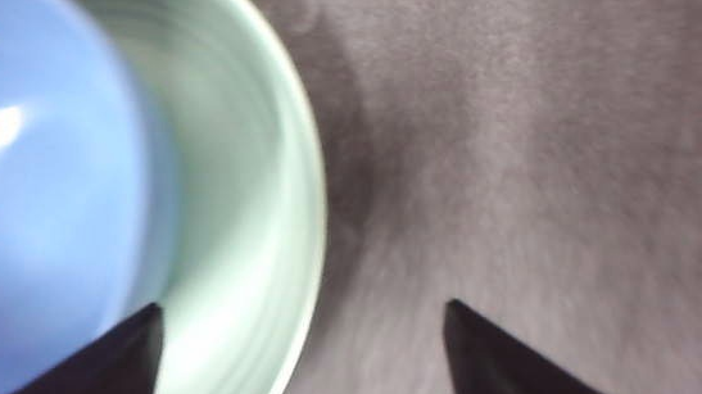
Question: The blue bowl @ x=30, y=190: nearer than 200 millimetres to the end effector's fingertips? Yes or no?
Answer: yes

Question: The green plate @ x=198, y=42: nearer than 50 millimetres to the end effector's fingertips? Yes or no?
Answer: no

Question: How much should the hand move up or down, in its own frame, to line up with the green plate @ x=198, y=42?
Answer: 44 millimetres up

